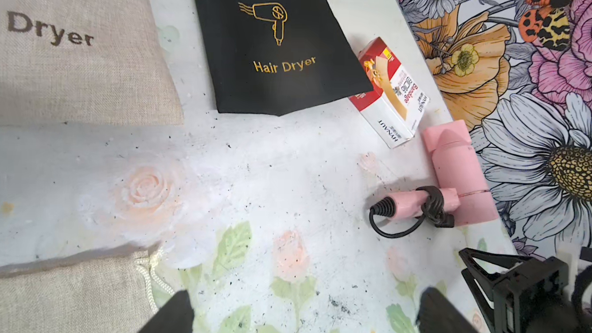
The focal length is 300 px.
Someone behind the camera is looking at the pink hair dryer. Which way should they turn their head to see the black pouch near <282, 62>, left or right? Left.
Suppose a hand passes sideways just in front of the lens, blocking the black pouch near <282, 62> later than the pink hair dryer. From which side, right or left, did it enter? Right.
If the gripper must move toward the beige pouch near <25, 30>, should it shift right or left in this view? Left.
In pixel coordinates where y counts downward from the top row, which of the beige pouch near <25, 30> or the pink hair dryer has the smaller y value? The beige pouch.
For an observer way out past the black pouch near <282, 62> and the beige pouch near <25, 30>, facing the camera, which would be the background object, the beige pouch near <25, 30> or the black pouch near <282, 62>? The beige pouch.
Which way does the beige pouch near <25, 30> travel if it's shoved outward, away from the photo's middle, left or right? Left.
